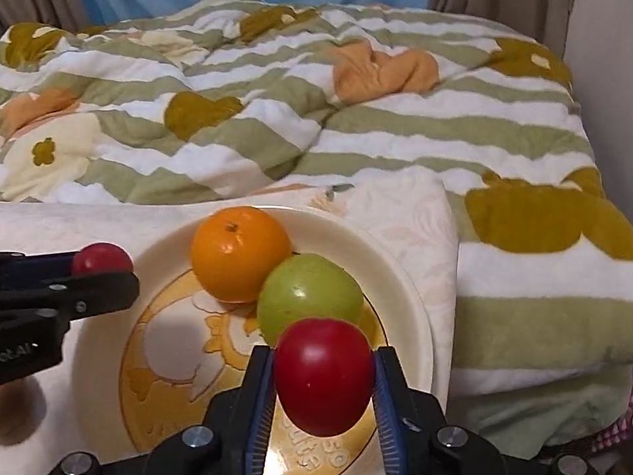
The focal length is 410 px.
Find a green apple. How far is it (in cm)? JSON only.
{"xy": [310, 297], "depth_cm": 19.4}
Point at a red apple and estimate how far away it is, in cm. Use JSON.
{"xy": [325, 377], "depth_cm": 10.6}
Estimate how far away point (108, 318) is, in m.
0.226
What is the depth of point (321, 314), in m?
0.191
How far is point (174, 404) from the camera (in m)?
0.212
